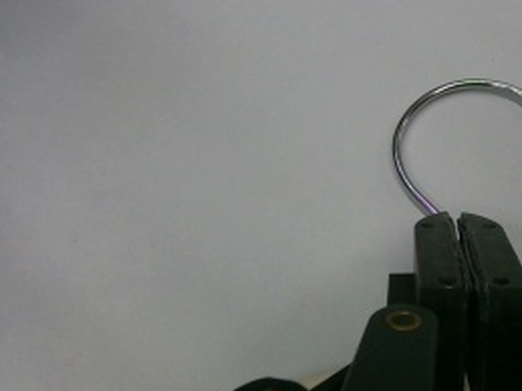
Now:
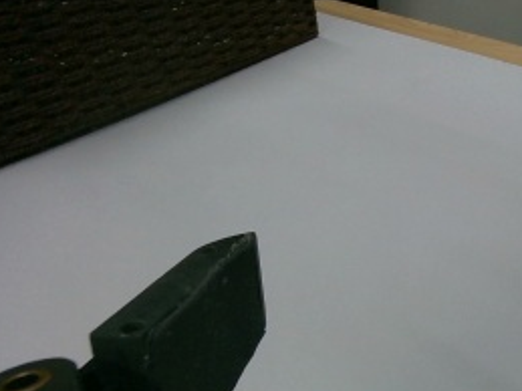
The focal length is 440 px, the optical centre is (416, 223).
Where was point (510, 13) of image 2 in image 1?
out of view
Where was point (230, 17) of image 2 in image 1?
out of view
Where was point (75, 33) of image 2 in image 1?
out of view
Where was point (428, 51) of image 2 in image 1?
out of view
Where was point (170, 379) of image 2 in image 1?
on the gripper
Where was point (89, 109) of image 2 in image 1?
out of view
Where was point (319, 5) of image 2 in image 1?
out of view
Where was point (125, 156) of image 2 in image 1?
out of view
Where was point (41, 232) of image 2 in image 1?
out of view
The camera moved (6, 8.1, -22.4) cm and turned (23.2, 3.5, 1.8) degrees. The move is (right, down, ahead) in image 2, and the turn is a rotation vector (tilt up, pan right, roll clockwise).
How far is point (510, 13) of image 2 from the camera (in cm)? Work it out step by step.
In image 1: out of view, so can't triangulate
Estimated depth ≈ 146.5 cm
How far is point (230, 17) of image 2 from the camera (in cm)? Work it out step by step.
In image 1: out of view, so can't triangulate
Estimated depth ≈ 44.0 cm
